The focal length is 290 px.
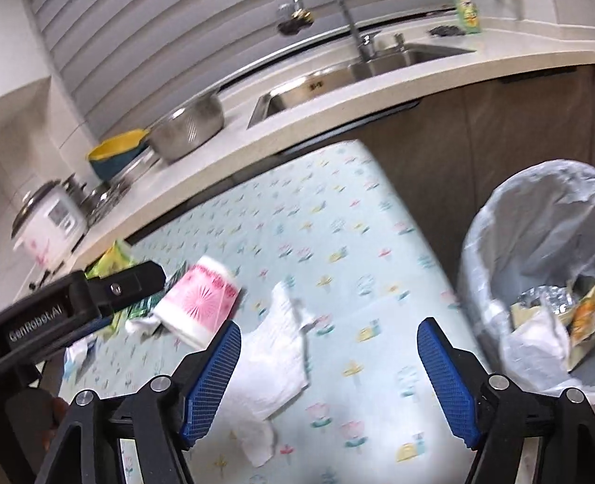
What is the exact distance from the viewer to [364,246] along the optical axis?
28.4 centimetres

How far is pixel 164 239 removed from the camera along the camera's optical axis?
0.56 meters

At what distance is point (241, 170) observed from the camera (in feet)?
1.82

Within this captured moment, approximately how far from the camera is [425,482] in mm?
116

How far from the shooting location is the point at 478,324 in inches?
7.35

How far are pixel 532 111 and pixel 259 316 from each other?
734 millimetres

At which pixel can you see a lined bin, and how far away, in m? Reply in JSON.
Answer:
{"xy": [571, 283], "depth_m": 0.291}

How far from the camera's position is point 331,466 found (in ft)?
0.49

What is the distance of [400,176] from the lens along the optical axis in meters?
0.59

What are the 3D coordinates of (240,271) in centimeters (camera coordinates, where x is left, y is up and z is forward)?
(7.1, -3.6, 35.1)

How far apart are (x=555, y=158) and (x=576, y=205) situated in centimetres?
55.6

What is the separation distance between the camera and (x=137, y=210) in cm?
57.8

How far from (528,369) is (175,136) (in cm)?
80.2

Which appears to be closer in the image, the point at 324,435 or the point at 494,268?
the point at 324,435

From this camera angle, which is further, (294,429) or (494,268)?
(494,268)

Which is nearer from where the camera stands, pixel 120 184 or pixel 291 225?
pixel 291 225

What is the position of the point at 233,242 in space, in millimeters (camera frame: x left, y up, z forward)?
(92, 0, 410)

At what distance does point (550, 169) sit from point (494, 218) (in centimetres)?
9.6
